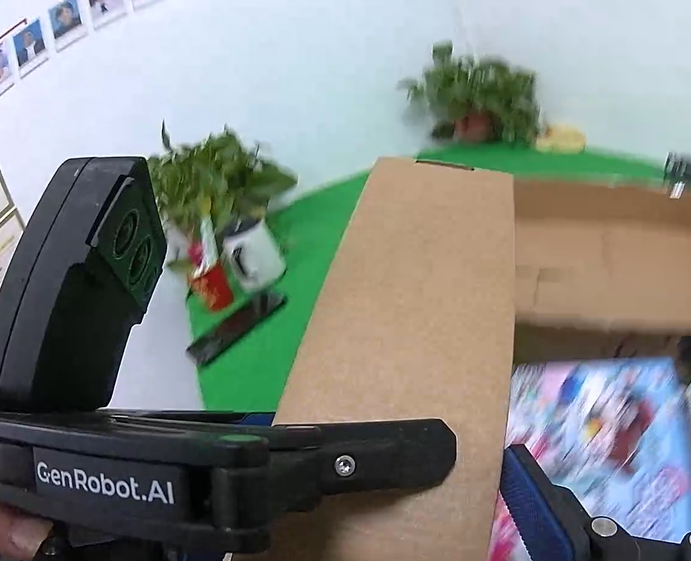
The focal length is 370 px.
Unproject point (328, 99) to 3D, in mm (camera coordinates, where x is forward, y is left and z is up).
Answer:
(1178, 67, 623)

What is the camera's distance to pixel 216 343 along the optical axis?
0.559 m

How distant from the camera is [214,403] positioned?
448mm

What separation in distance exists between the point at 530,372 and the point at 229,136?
0.970 meters

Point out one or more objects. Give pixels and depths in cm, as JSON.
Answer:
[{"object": "mug", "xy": [254, 254], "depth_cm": 64.7}, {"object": "colourful game box", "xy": [593, 463], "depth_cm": 15.5}, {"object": "open cardboard tray", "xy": [636, 269], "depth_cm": 38.4}, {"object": "red cup", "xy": [211, 287], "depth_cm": 64.7}]

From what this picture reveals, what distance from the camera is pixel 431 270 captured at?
0.155 meters

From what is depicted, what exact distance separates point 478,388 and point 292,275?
595 millimetres

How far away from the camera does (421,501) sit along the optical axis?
0.308 ft

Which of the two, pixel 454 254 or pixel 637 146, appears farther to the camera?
pixel 637 146

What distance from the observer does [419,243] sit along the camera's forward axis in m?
0.166

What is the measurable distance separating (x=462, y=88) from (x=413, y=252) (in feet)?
3.968

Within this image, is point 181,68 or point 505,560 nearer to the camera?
point 505,560

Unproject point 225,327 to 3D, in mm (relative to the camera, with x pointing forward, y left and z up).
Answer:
(593, 197, -72)

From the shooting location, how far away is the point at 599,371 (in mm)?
212

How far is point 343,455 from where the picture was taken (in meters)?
0.080

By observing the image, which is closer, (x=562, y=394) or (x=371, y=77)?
(x=562, y=394)

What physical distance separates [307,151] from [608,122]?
988 mm

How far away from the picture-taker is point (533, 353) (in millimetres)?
280
